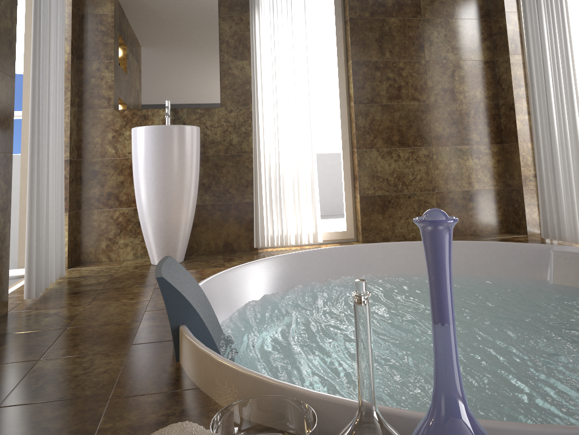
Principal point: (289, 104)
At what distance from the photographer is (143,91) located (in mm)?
3602

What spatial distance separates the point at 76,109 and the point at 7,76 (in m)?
1.26

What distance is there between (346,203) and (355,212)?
110mm

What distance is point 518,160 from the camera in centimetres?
387

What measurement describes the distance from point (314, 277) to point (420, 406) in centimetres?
117

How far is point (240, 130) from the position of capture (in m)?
3.70

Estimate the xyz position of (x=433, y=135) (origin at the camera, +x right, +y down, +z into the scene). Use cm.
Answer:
(117, 24, 396)

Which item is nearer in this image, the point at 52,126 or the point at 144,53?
the point at 52,126

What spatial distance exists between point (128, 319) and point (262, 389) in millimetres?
1324

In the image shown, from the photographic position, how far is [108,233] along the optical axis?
11.3 ft

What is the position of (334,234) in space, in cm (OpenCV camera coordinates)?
(35, 101, 382)

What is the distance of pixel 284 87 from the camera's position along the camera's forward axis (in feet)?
12.4

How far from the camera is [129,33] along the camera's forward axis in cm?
364

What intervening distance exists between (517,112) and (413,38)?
1.01m

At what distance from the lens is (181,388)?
107 cm

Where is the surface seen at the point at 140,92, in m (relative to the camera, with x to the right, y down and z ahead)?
(-1.10, -0.09, 3.60)

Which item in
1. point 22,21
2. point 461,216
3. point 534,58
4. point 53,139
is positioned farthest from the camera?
point 461,216

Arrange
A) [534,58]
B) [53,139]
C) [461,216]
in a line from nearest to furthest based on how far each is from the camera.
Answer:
[53,139], [534,58], [461,216]

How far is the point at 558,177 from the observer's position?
3.37 metres

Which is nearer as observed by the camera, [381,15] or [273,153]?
[273,153]

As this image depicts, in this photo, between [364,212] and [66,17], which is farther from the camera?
[364,212]

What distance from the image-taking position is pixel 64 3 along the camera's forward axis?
9.97 ft

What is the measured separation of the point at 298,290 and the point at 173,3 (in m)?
2.47
